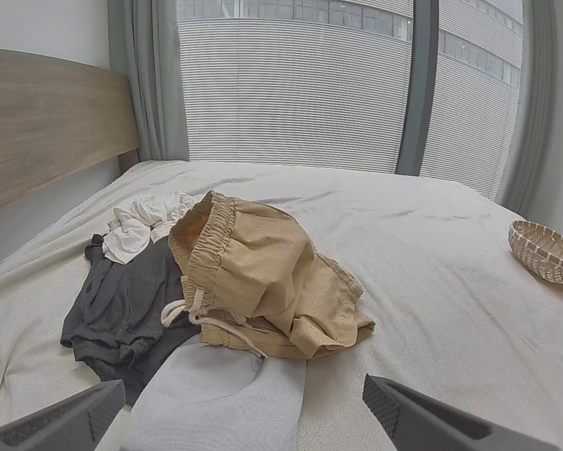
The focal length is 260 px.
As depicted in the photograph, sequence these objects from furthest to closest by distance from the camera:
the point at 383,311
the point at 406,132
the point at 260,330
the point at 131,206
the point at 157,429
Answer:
the point at 406,132 → the point at 131,206 → the point at 383,311 → the point at 260,330 → the point at 157,429

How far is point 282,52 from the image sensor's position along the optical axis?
128.2 centimetres

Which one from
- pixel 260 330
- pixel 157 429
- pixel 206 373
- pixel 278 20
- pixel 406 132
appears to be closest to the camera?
pixel 157 429

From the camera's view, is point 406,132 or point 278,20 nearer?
point 278,20

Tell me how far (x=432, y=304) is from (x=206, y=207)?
1.309 ft

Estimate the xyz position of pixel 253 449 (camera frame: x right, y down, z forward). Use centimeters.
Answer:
(-1.4, 16.0, 14.2)

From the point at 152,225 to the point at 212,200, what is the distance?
0.262 meters

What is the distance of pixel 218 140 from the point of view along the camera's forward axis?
4.624 ft

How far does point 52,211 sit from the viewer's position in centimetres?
61.8

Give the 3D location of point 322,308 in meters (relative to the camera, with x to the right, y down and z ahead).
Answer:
(0.049, 0.096, 0.289)

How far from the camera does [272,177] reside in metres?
1.062

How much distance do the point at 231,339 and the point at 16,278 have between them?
41.6 cm

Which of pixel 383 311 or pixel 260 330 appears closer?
pixel 260 330

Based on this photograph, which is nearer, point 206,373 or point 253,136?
point 206,373

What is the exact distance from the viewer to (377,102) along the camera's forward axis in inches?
57.56

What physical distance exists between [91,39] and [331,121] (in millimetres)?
1285

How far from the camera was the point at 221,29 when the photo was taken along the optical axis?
1.183m

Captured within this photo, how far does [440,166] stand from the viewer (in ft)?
5.170

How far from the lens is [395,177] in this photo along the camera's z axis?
1.357 metres

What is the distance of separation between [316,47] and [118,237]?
1.448 meters

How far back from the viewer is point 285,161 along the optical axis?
59.86 inches

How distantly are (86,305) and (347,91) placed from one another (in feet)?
5.211

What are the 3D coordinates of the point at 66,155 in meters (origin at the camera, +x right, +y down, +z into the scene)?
(-0.656, -0.242, 0.617)
